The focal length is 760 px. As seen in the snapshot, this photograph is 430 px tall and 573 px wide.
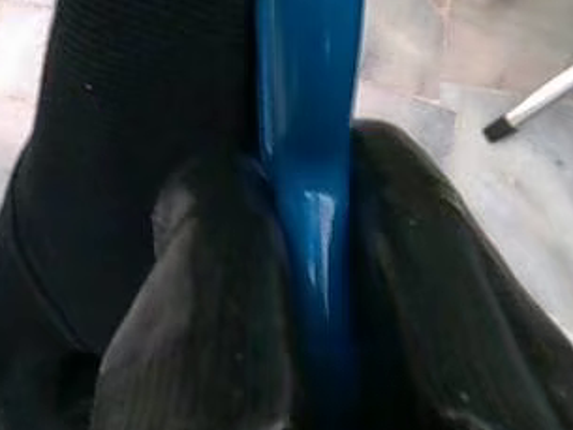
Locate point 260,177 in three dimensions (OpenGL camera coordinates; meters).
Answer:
(-0.003, 0.004, -0.081)

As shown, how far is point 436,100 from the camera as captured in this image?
1.04m

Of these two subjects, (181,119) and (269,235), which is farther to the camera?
(181,119)

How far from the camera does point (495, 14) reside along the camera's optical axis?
112.0cm

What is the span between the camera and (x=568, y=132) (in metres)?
1.06

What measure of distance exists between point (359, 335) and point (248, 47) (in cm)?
4.0

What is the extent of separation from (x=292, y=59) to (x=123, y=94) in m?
0.04

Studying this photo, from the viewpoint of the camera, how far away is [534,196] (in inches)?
39.73

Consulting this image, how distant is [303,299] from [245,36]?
0.120 feet

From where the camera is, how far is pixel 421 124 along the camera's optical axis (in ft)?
3.33

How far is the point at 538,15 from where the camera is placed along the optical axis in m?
1.14

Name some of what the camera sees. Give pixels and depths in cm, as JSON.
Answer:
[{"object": "black knitted garment", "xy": [149, 34], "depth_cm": 9.5}]

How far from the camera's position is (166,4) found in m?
0.09

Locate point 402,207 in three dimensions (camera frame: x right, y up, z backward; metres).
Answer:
(0.011, 0.001, -0.074)

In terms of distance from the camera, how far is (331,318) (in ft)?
0.24

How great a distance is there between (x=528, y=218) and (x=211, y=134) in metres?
0.94
